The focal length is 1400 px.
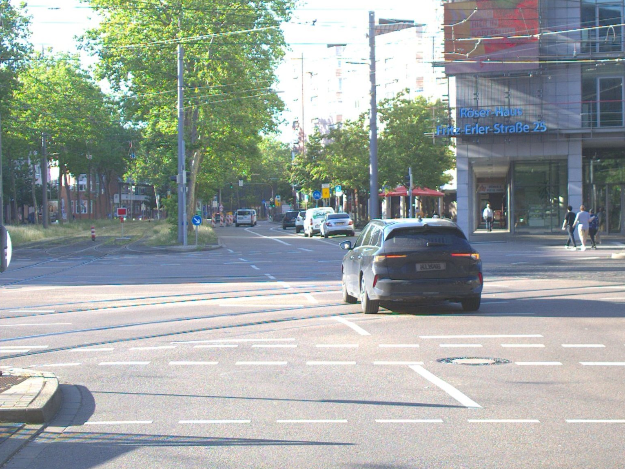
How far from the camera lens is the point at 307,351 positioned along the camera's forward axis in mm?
15603

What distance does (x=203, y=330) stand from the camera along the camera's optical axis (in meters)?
18.8

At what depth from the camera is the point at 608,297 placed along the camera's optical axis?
79.5 feet

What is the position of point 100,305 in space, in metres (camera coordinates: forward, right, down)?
(23.98, -3.64, 1.21)

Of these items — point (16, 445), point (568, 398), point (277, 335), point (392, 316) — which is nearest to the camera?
point (16, 445)

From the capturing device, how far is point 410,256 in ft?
65.3

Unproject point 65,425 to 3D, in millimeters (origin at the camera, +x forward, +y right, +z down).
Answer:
(10275, -1815, 1392)

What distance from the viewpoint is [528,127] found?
62079mm

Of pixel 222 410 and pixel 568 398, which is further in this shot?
pixel 568 398

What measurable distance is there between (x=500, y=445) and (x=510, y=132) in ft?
178

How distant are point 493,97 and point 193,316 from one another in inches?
1775

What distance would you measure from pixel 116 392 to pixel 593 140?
173ft

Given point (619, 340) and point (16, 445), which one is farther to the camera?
point (619, 340)

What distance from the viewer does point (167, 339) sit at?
17391 mm

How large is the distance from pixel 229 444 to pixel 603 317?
1122 centimetres

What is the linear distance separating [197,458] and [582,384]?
16.3 ft

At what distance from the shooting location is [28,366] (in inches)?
570

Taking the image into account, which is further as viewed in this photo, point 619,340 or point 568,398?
point 619,340

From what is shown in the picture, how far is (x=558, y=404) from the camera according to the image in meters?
11.4

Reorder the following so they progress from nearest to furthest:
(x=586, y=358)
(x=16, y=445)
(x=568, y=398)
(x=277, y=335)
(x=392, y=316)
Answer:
(x=16, y=445) → (x=568, y=398) → (x=586, y=358) → (x=277, y=335) → (x=392, y=316)

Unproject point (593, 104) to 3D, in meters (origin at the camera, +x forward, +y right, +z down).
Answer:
(62.55, 12.58, -5.77)

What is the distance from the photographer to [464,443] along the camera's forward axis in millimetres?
9398

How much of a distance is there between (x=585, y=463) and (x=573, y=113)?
55592 mm
